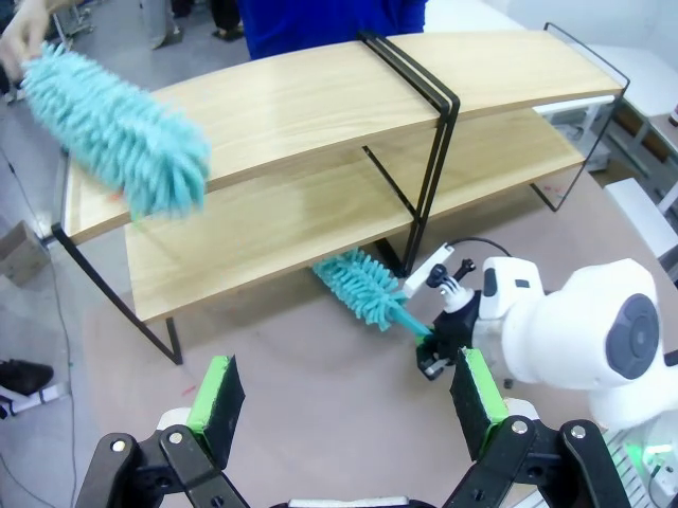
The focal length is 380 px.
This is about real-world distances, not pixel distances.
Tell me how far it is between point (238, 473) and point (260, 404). 11.3 cm
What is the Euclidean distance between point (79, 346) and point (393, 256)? 134.8 cm
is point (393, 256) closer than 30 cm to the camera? no
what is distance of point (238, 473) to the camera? 49.4 cm
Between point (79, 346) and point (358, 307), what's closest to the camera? point (358, 307)
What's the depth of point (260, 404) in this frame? 55.2 cm
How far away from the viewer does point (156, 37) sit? 236.2 cm
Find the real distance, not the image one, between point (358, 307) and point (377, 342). 8.2 cm
